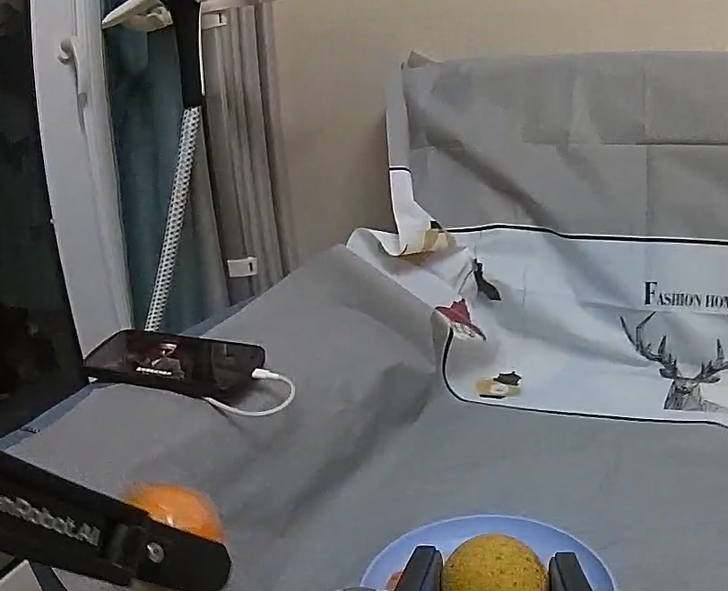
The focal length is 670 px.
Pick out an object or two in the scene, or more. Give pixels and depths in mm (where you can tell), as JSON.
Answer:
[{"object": "yellow-green round fruit", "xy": [497, 586], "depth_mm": 114}, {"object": "garment steamer", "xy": [181, 42], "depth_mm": 919}, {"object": "plate", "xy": [585, 557]}]

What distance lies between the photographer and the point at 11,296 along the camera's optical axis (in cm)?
132.5

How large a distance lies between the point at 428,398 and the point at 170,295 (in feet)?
1.686

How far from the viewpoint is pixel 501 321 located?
0.878 metres

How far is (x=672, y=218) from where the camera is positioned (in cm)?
76.6

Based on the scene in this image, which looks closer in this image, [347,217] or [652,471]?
[652,471]

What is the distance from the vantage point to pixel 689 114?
0.748 metres

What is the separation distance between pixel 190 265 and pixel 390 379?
560 millimetres

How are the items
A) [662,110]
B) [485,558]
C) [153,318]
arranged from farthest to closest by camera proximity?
[153,318] → [662,110] → [485,558]

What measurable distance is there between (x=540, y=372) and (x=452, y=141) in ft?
1.110

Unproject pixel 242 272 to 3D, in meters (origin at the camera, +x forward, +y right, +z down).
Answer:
(1.083, -0.198, -0.040)

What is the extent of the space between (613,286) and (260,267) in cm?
67.0

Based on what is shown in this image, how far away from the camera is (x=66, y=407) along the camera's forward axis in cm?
51.8

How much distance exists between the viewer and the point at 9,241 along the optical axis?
1279 millimetres

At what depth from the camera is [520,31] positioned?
0.992 m

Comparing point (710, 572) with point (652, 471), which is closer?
point (710, 572)

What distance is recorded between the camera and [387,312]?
722mm

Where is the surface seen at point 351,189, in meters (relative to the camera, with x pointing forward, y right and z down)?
(1.250, -0.028, -0.198)
